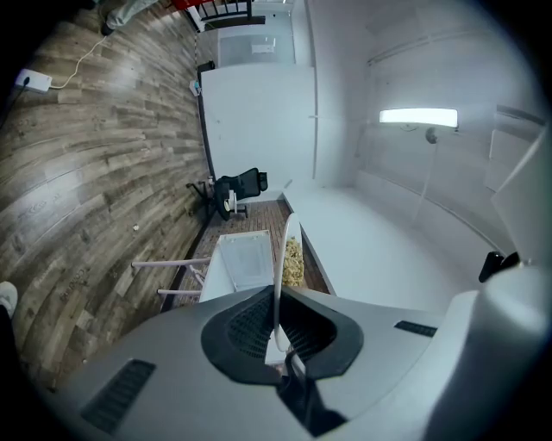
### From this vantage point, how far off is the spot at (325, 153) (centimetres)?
Estimated at 241.4cm.

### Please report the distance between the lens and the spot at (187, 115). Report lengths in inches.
The spot at (187, 115) sits about 54.4in away.

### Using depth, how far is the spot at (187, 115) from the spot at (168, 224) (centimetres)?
Somewhere around 163.2cm.

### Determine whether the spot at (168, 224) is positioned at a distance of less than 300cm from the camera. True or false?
true

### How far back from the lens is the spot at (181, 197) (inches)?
53.9in from the camera.

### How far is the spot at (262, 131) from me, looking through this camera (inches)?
82.7in or so.

